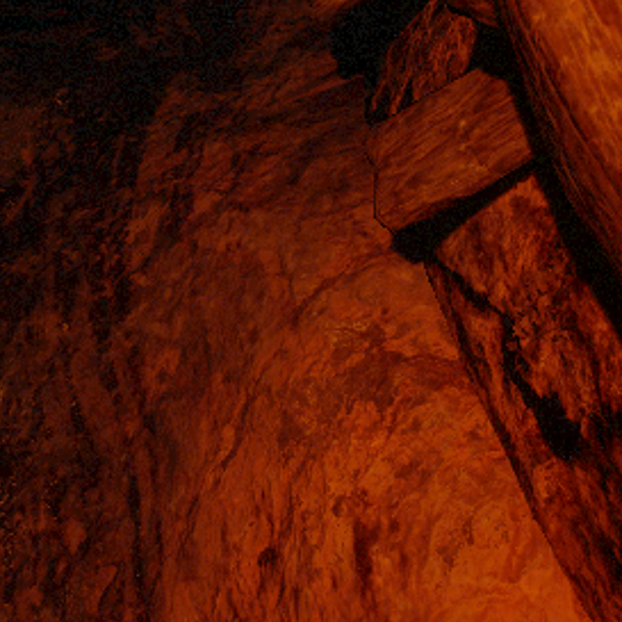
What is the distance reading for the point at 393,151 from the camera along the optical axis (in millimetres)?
1414

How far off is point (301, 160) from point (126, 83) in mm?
1117

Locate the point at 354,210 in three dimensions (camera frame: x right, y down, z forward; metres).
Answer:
(0.12, -0.27, 1.87)

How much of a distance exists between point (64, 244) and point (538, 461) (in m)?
1.83

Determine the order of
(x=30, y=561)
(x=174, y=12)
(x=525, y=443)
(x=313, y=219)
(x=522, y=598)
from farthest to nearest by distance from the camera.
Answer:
(x=174, y=12) → (x=30, y=561) → (x=313, y=219) → (x=525, y=443) → (x=522, y=598)

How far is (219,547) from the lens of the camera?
174 centimetres

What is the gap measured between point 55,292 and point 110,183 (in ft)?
1.36

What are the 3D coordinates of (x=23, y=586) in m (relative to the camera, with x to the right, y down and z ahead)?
(-0.77, 0.74, 2.25)

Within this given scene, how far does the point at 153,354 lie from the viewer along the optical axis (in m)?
2.15

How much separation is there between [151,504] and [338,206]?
0.90 metres

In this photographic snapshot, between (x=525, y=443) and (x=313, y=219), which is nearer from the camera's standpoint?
(x=525, y=443)

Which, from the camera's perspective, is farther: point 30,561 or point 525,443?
point 30,561

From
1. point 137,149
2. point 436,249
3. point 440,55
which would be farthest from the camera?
point 137,149

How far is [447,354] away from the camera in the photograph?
151 centimetres

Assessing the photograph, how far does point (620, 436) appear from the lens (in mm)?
1098

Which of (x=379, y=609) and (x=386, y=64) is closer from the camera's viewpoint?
(x=379, y=609)

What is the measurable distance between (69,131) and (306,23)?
983mm

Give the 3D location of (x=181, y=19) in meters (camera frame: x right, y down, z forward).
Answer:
(-0.52, -1.21, 2.95)

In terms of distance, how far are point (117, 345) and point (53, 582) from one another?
643mm

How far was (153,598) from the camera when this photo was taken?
1892 mm

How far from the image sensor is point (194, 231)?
2188mm

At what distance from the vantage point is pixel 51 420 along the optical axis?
234cm

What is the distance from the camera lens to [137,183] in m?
2.48
